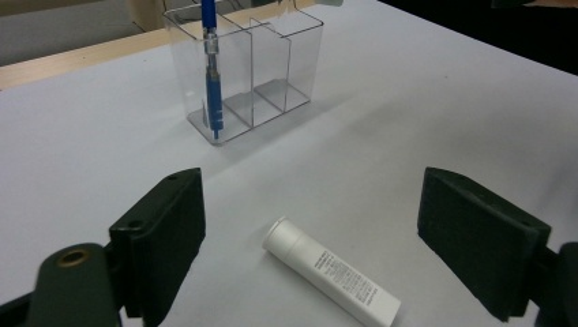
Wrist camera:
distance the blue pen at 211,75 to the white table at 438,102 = 26.9 centimetres
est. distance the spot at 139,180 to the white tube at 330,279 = 16.9 centimetres
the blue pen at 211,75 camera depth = 22.1 centimetres
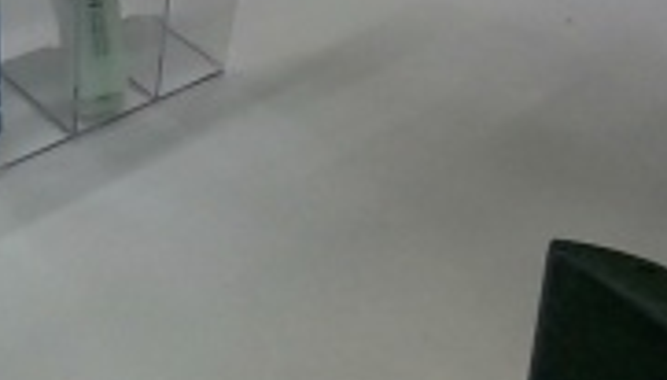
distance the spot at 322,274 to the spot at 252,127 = 8.1 centimetres
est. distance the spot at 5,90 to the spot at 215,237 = 8.7 centimetres
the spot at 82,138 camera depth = 29.7 centimetres
